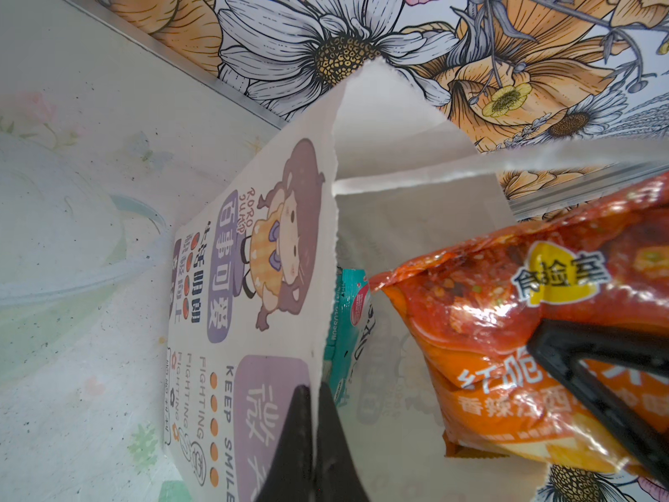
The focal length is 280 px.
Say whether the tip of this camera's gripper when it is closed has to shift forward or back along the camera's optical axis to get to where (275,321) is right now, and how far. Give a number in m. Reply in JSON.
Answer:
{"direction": "forward", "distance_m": 0.017}

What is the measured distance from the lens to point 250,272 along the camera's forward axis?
5.40 inches

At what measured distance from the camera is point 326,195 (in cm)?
9.3

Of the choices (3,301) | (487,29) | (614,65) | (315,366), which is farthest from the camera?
(614,65)

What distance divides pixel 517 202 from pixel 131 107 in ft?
2.656

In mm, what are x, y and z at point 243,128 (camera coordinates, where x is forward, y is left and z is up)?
(392, 132, 165)

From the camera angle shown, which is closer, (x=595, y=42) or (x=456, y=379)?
(x=456, y=379)

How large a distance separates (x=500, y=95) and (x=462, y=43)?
0.391 ft

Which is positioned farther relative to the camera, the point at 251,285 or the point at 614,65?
the point at 614,65

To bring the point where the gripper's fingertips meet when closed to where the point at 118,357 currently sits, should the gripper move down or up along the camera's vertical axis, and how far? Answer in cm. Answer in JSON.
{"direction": "down", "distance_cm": 4.1}

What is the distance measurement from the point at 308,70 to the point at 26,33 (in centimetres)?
30.4

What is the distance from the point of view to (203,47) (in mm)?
362

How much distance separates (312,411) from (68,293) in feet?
0.861

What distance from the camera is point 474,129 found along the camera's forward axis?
1.677 ft

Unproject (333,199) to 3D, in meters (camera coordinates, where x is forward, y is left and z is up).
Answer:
(0.090, 0.001, 0.016)

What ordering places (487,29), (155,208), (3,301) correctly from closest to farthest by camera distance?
(3,301) < (155,208) < (487,29)

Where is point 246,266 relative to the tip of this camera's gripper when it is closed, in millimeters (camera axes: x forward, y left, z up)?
(46, 37, 41)

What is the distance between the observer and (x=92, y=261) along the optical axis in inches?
9.50

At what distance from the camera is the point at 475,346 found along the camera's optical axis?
0.400ft

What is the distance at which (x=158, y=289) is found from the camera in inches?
10.75

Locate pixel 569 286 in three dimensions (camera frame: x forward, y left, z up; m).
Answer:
(0.111, -0.086, -0.012)

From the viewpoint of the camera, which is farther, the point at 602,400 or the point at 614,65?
the point at 614,65

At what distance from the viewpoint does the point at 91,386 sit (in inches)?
8.82

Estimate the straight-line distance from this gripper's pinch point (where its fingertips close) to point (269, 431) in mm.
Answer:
29

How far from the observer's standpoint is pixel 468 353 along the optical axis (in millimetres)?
124

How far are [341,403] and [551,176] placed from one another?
682 mm

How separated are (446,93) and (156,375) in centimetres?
51.2
